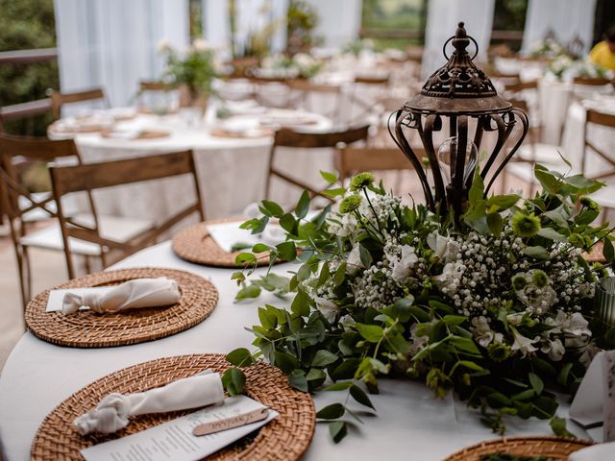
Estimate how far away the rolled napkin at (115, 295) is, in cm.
121.6
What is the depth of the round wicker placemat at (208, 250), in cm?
155.5
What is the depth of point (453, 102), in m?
1.047
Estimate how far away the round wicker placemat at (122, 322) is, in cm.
116.9
